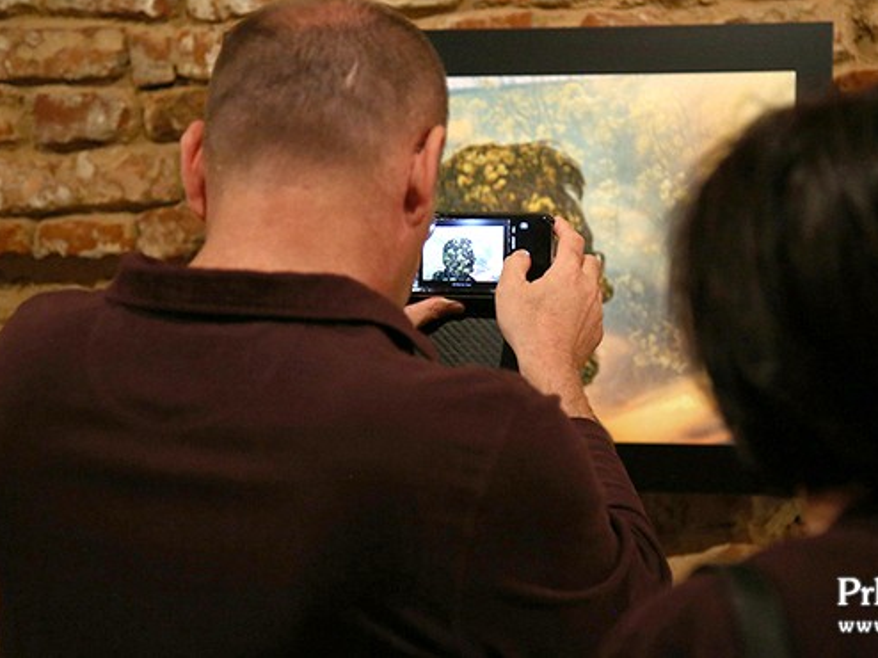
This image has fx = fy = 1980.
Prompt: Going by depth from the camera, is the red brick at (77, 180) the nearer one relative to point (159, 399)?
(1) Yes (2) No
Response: 2

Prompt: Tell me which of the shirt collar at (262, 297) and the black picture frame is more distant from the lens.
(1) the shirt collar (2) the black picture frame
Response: 2

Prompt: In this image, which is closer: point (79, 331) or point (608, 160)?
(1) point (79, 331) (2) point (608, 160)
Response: 1

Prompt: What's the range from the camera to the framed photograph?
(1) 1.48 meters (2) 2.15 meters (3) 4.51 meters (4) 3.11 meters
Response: 2

